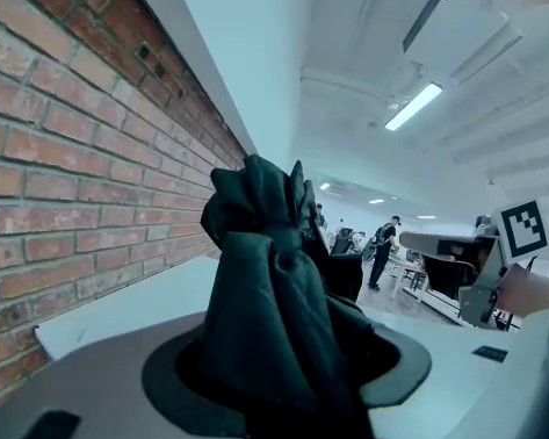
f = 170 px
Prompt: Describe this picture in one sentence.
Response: A bunched-up piece of dark cloth fills the middle of a wide-angle view of a bright room, with a red brick wall on the left and a person walking in the background.

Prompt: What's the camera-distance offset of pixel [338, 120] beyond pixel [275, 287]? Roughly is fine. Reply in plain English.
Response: How much farther pixel [338, 120] is than pixel [275, 287] from the camera: 2.7 m.

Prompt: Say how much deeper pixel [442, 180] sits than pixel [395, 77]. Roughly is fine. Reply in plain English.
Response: The extra depth of pixel [442, 180] over pixel [395, 77] is 1.3 m.

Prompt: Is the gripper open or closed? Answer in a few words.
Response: Can't tell; cloth hides it.

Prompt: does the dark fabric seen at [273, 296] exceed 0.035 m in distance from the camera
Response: Yes.

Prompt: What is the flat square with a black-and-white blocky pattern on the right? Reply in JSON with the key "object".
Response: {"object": "fiducial marker"}

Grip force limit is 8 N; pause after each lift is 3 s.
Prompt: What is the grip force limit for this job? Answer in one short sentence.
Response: The grip force limit is 8 N.

